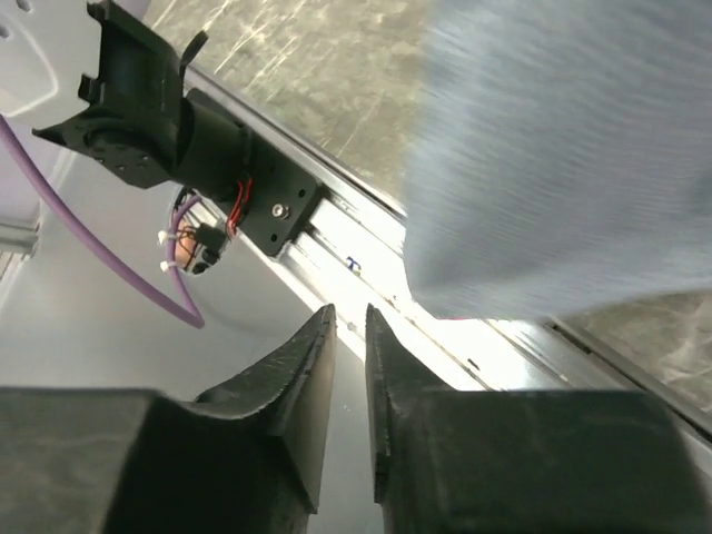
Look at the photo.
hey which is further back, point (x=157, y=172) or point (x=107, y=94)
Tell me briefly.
Point (x=157, y=172), it's more distant.
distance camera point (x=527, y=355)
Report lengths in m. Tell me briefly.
Maybe 0.238 m.
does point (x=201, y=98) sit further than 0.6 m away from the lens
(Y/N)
N
